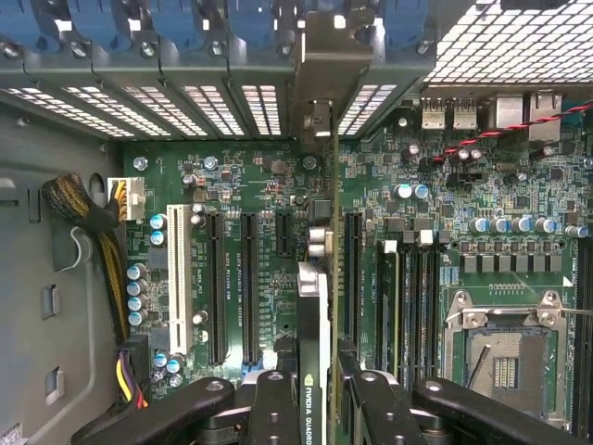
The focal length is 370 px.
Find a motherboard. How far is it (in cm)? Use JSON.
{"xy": [460, 282], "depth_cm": 22.2}
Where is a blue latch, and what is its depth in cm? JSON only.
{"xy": [99, 19], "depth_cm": 9.5}
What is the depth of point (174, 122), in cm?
17.5
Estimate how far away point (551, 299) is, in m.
0.22
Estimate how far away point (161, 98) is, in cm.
13.6
